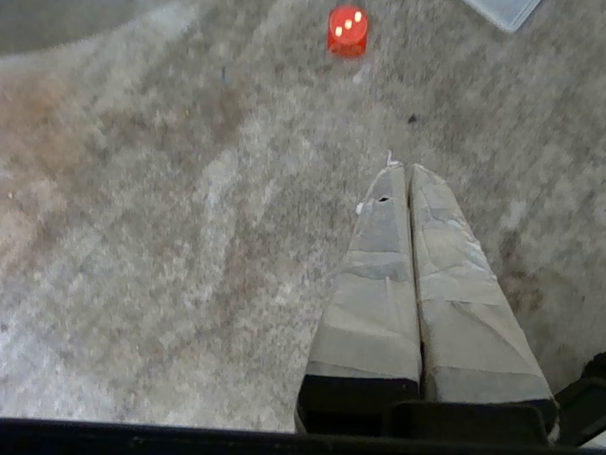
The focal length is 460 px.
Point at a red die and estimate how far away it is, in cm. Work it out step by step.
Location: (347, 30)
Endpoints: (346, 57), (349, 5)
Size in the image = √((349 - 346)² + (57 - 5)²) = 52 px
Actual size ≈ 6.1 cm
Depth = focal length · actual size / size in the image = 460 · 6.1 / 52 = 54.0 cm
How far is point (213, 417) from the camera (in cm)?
56.8
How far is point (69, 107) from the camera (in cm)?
58.6
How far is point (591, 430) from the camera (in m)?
0.348
